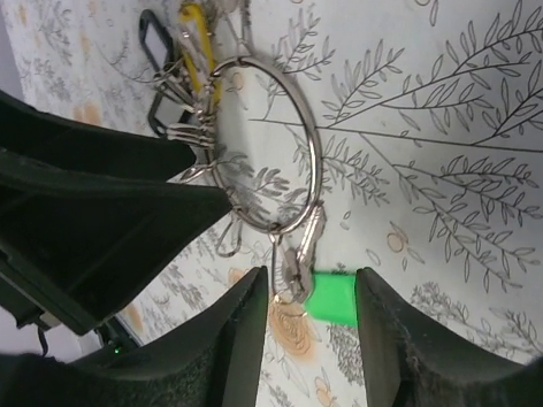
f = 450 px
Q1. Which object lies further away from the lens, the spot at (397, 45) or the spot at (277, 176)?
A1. spot at (277, 176)

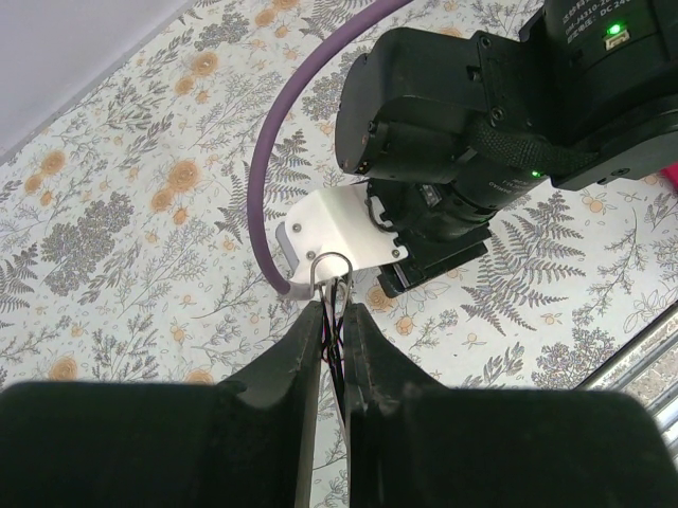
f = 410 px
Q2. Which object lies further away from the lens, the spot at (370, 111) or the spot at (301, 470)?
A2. spot at (370, 111)

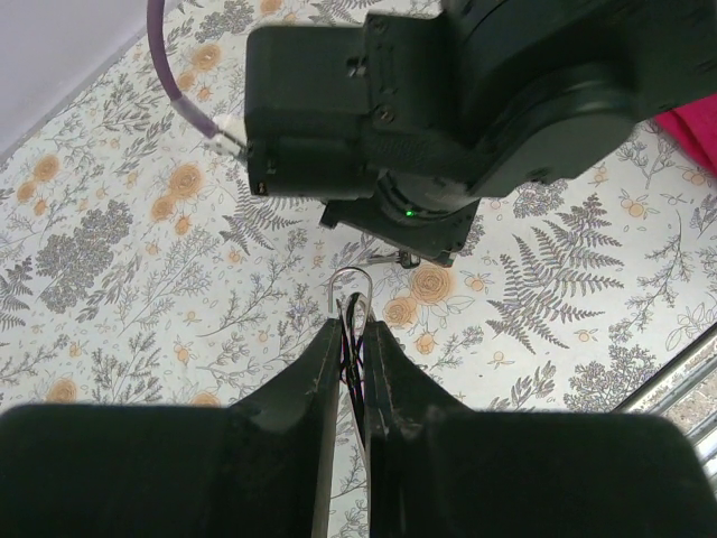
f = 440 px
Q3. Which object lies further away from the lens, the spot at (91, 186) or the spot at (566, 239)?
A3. spot at (91, 186)

